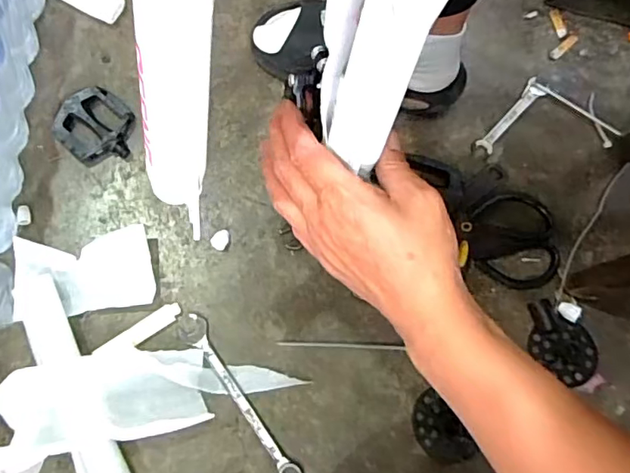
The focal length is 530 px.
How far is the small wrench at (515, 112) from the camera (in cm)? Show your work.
Edge pixels: (540, 83), (478, 151)
True size parallel to the image plane ~ 12.1 cm
Size in pixels = sqrt((540 - 478)**2 + (151 - 83)**2) = 92 px
Depth = focal length * true size / size in pixels = 530 * 12.1 / 92 = 69.7 cm
